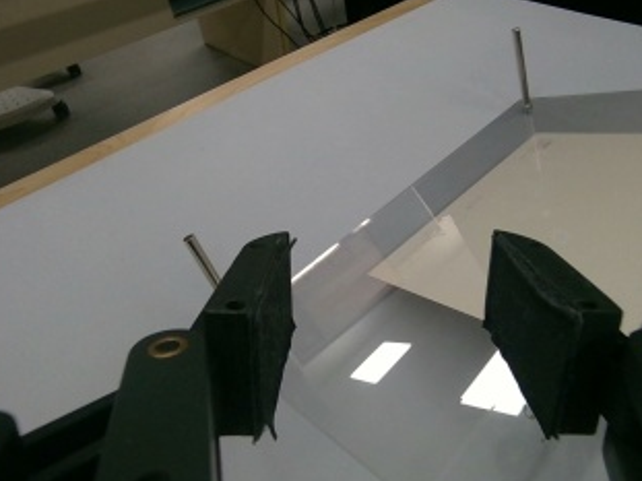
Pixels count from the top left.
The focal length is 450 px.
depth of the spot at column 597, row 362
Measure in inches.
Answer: Around 2.7 in
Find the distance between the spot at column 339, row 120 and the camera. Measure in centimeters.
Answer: Around 40.0 cm
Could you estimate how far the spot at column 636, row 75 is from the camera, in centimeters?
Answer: Around 40.4 cm
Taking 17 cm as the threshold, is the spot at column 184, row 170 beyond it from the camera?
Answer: Yes
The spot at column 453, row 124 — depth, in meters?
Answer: Around 0.379 m
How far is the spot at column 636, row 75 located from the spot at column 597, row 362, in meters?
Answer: Around 0.457 m
